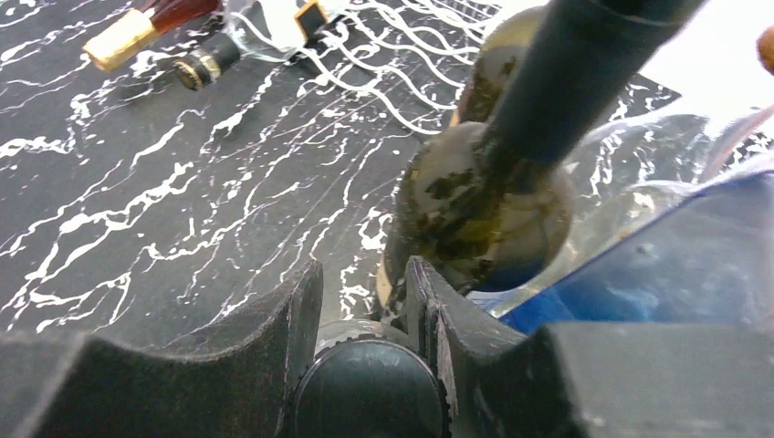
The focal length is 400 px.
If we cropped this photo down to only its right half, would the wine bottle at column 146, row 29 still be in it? no
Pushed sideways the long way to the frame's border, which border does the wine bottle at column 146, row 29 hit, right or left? right
